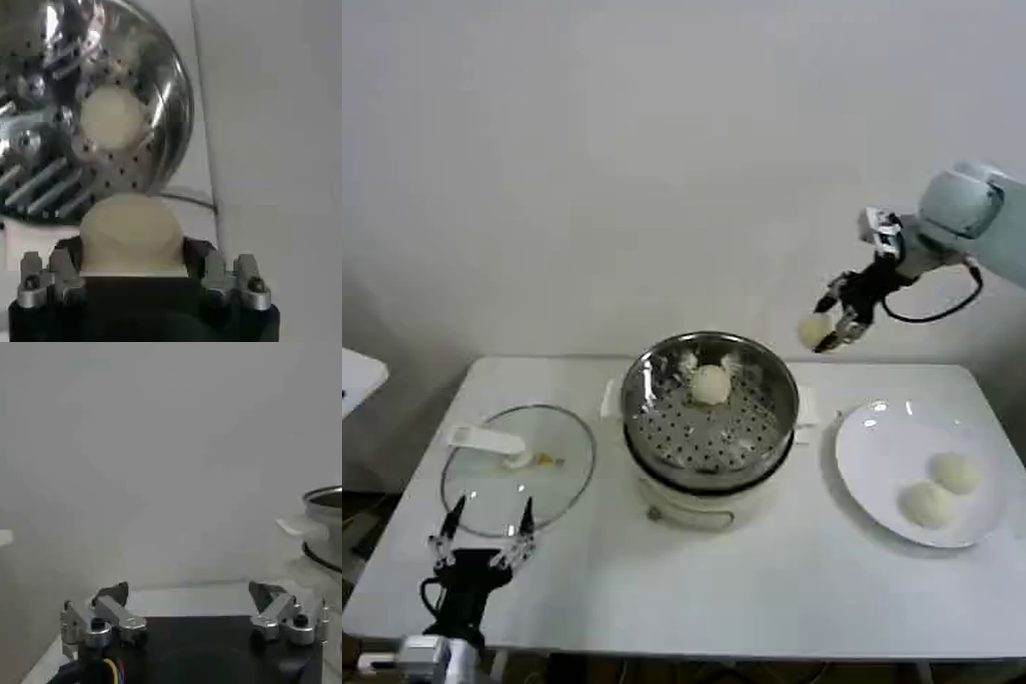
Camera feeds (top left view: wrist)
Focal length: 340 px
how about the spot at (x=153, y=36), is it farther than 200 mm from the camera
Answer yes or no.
Yes.

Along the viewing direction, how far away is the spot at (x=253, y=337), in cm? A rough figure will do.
12 cm.

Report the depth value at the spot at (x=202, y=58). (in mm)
698 mm.

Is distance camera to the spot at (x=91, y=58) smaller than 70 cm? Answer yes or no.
Yes.

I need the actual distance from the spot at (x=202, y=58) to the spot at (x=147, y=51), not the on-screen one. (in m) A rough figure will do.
0.31 m.

